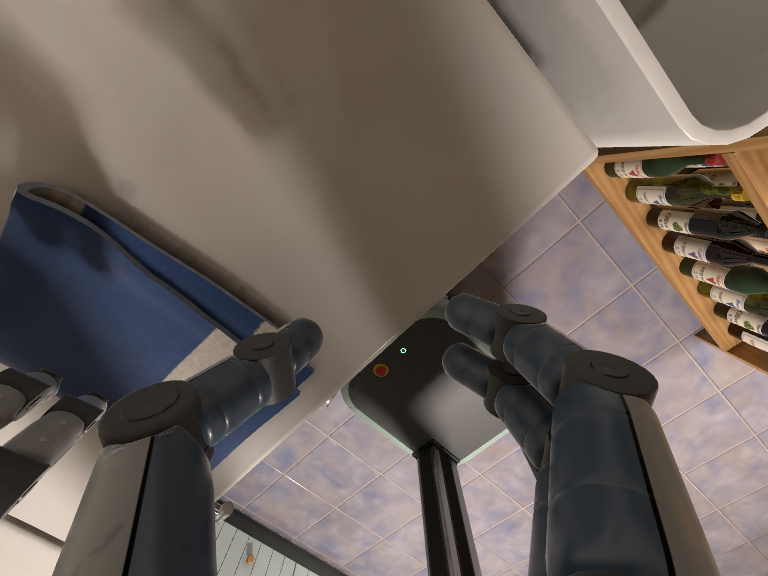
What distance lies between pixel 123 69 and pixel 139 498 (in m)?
0.227

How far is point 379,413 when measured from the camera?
0.988m

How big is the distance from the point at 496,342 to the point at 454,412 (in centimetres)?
97.9

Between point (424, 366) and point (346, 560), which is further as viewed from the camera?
point (346, 560)

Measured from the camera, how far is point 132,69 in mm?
171

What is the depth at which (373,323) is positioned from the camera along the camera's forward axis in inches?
8.74

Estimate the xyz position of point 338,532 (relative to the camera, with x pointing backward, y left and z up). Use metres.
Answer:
(-1.584, 0.241, -1.293)

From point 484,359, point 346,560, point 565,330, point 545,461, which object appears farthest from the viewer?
point 346,560

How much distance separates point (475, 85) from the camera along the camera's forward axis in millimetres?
170

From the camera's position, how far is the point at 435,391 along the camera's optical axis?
0.954 m

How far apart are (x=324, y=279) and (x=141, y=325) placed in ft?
0.418

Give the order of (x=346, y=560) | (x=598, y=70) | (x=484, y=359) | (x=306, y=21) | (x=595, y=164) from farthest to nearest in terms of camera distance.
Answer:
(x=346, y=560) → (x=595, y=164) → (x=598, y=70) → (x=306, y=21) → (x=484, y=359)

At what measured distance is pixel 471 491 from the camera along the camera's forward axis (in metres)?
1.462

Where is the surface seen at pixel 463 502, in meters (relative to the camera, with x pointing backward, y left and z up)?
(-0.903, -0.240, -0.647)

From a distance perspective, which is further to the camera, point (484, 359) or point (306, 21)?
point (306, 21)

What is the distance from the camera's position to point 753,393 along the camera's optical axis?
1.239 meters

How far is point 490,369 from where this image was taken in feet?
0.358

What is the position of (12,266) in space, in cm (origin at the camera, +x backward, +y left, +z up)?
(-18.6, 23.1, 1.3)

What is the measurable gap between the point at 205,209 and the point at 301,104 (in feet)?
0.299

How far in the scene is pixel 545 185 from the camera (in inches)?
7.37

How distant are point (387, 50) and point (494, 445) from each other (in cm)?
154.9

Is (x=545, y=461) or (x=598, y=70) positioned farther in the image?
(x=598, y=70)

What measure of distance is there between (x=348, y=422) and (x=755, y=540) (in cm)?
219.4
